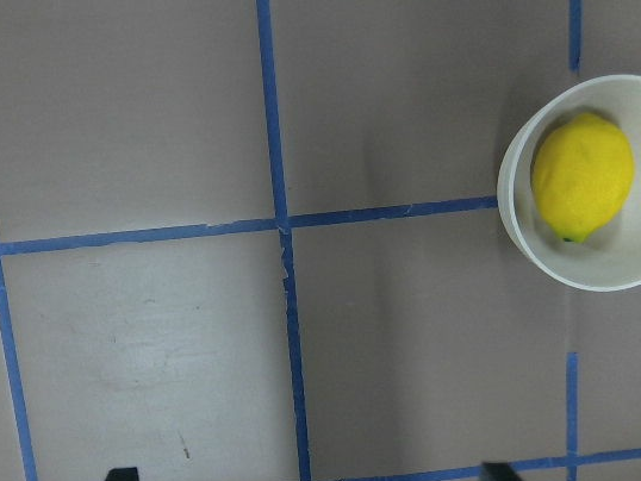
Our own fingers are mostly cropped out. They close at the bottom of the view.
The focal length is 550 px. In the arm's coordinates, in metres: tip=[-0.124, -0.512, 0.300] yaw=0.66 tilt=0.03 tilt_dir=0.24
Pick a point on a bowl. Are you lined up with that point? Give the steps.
Bowl: pixel (605, 263)
Going straight down, the gripper lands at: (269, 300)
Gap right in the picture ≈ 0.264 m
Gap up in the picture ≈ 0.028 m
Picture right, in the arm's axes = (cos(yaw), sin(yaw)) = (cos(0.66), sin(0.66)) = (0.790, 0.613)
Picture up, in the arm's axes = (-sin(yaw), cos(yaw)) = (-0.613, 0.790)
Move = gap right * picture right + gap up * picture up = 0.264 * (0.790, 0.613) + 0.028 * (-0.613, 0.790) = (0.191, 0.184) m
Target = tip + move = (-0.124, -0.512) + (0.191, 0.184) = (0.067, -0.328) m
Distance to move = sqrt(0.191^2 + 0.184^2) = 0.265 m
Lined up (within 0.02 m)? 0.265 >= 0.02, so no
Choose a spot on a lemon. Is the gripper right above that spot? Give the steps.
Lemon: pixel (584, 160)
Going straight down, the gripper lands at: (269, 300)
Gap right in the picture ≈ 0.227 m
Gap up in the picture ≈ 0.107 m
Picture right, in the arm's axes = (cos(yaw), sin(yaw)) = (cos(0.66), sin(0.66)) = (0.790, 0.613)
Picture up, in the arm's axes = (-sin(yaw), cos(yaw)) = (-0.613, 0.790)
Move = gap right * picture right + gap up * picture up = 0.227 * (0.790, 0.613) + 0.107 * (-0.613, 0.790) = (0.114, 0.224) m
Target = tip + move = (-0.124, -0.512) + (0.114, 0.224) = (-0.010, -0.288) m
Distance to move = sqrt(0.114^2 + 0.224^2) = 0.251 m
Lined up (within 0.02 m)? 0.251 >= 0.02, so no
